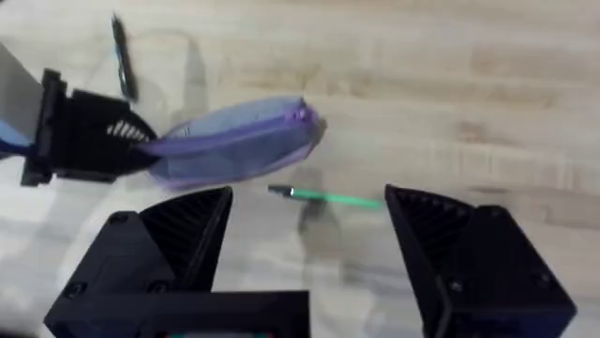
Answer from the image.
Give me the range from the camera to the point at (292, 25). around 48.3 cm
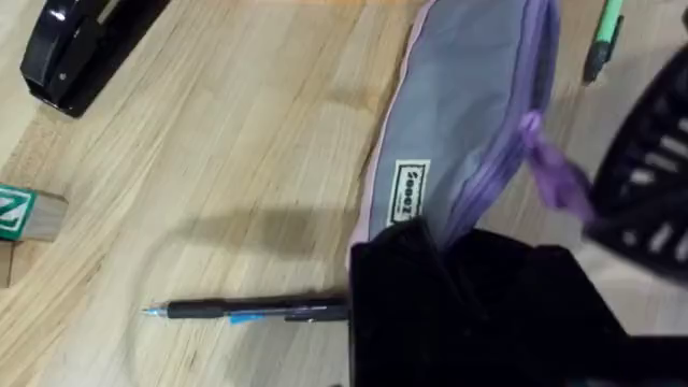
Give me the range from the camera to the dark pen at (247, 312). around 25.2 cm
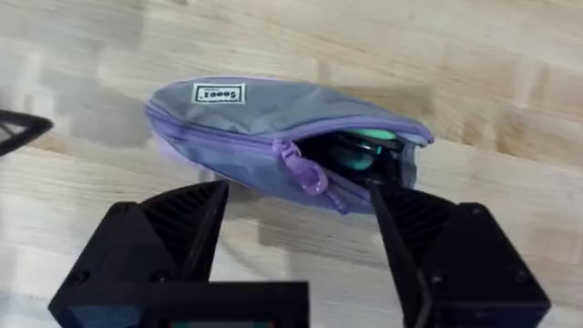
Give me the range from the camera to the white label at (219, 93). around 25.1 cm
